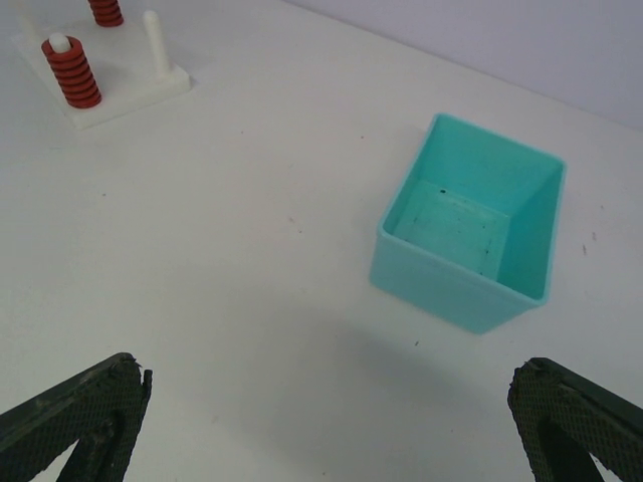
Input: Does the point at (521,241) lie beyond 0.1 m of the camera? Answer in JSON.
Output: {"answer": true}
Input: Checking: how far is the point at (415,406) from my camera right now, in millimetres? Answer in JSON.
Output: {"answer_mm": 252}
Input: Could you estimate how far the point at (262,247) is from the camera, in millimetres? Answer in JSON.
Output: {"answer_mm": 310}
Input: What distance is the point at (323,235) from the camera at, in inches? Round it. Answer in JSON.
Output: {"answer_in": 13}
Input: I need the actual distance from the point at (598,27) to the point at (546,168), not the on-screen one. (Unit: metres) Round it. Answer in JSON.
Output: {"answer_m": 0.21}
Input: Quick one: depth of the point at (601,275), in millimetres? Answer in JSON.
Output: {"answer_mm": 332}
